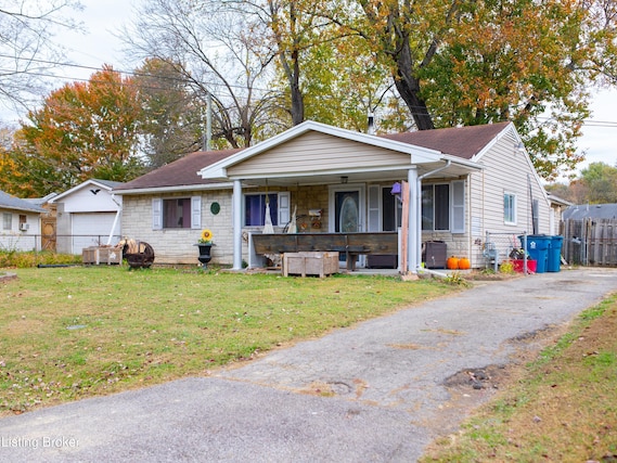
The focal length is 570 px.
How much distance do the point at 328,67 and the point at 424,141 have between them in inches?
572

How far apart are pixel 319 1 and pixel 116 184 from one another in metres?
12.4

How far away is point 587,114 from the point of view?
83.1ft

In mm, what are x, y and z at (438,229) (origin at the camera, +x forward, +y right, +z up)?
(15681, 3596, 60)

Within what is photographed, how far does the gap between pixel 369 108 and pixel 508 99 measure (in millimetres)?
10245

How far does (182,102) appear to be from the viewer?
1235 inches

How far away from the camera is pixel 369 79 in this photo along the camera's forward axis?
27.0 m

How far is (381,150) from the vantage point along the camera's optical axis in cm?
1352

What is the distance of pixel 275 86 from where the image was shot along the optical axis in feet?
106

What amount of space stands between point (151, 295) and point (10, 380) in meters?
5.08

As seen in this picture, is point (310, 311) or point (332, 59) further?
point (332, 59)

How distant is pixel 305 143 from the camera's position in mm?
14523

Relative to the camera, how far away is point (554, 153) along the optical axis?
25.6 meters

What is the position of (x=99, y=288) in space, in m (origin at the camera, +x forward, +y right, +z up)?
(11.58, -4.29, -1.18)

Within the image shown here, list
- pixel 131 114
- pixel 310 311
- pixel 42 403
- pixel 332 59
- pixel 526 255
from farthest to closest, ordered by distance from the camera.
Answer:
pixel 131 114, pixel 332 59, pixel 526 255, pixel 310 311, pixel 42 403

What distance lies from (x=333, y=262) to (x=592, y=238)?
1294 cm

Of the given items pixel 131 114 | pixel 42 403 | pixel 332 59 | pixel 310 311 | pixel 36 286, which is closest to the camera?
pixel 42 403

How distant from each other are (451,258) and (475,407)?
36.0 feet

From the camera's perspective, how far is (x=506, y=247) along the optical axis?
17228 mm

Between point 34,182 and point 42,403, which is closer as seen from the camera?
point 42,403

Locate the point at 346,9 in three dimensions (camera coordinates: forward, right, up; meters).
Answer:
(26.34, 1.76, 10.33)

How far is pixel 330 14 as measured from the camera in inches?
1012

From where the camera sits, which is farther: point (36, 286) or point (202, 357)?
point (36, 286)
